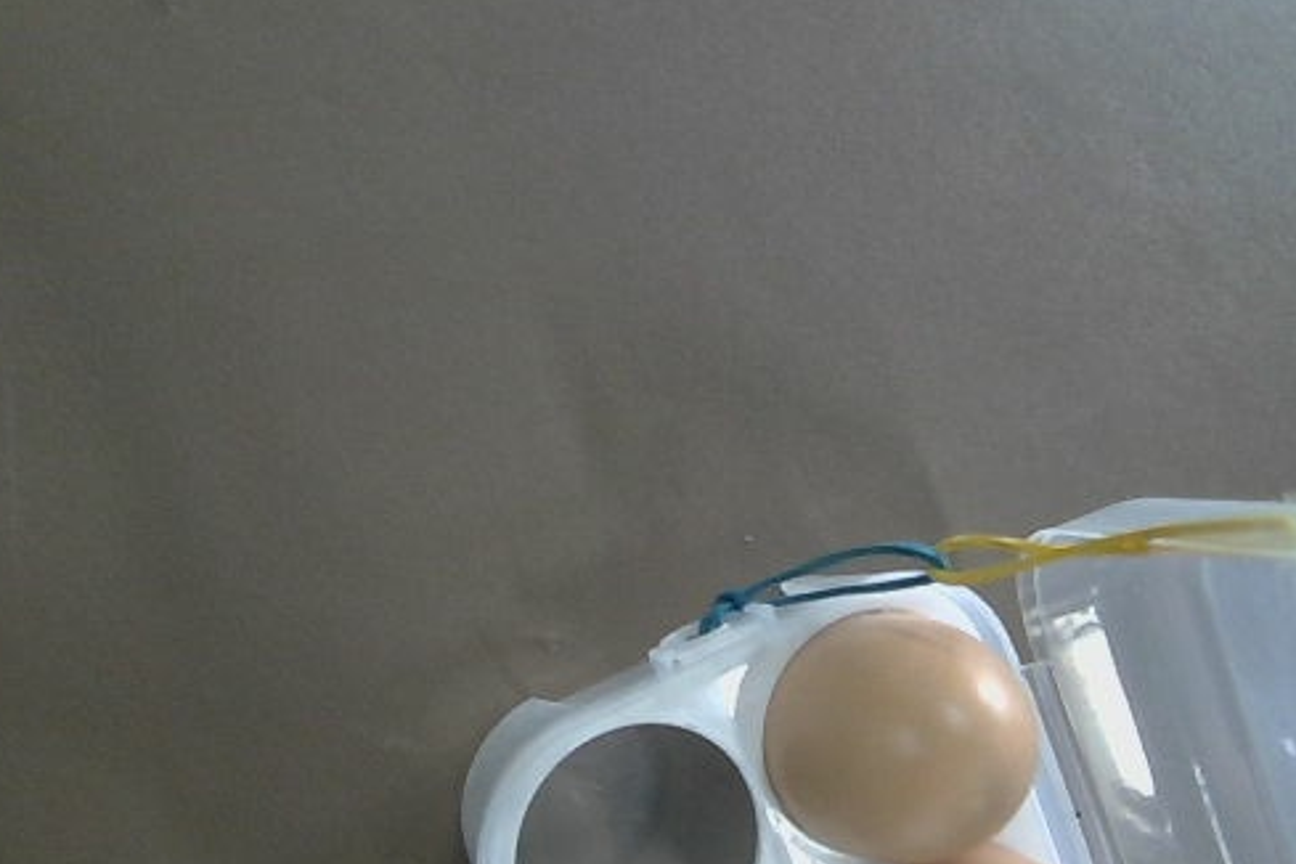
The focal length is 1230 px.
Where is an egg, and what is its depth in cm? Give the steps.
Location: (897, 722)
Opposite edges: (770, 705), (1033, 771)
Size in pixels = √((1033 - 770)² + (771 - 705)²) = 271 px
Actual size ≈ 4.5 cm
Depth = focal length × actual size / size in pixels = 1230 × 4.5 / 271 = 20.4 cm
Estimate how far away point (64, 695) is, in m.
0.20
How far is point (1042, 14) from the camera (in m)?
0.27
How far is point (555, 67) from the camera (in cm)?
23.2
